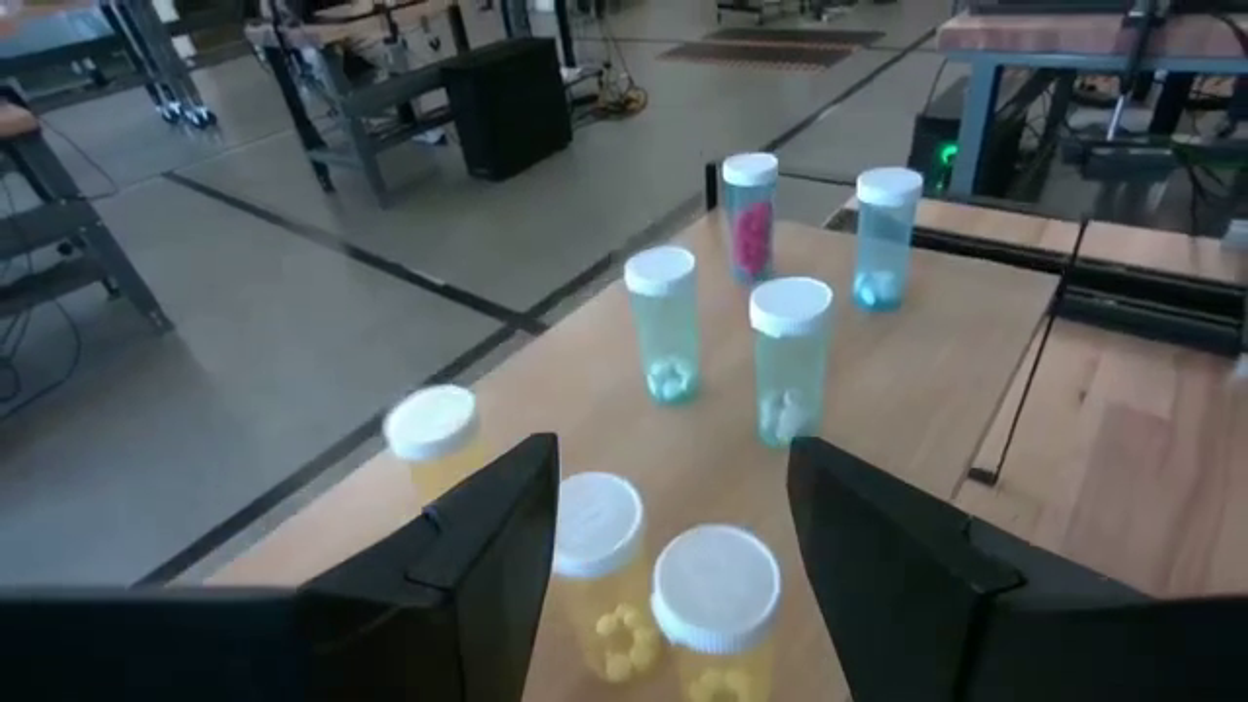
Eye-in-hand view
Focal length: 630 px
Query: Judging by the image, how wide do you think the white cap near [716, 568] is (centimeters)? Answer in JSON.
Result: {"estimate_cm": 2.5}
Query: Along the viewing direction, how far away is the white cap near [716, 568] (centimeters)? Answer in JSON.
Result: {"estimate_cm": 13.2}
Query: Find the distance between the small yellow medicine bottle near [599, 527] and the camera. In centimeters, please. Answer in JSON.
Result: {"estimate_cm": 14.5}
